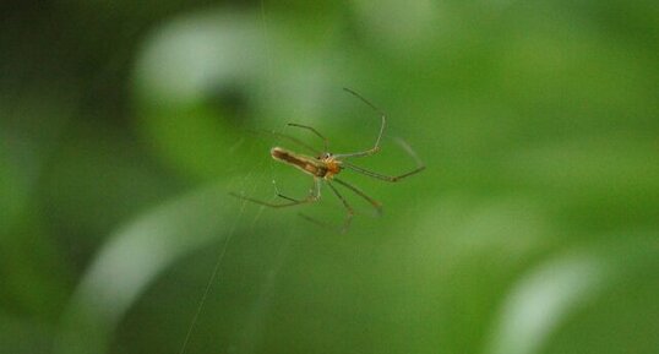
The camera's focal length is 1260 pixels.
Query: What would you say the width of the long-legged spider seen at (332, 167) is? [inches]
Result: Around 0.8 in, I'd say.
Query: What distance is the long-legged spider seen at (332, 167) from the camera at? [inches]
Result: About 7.2 in.
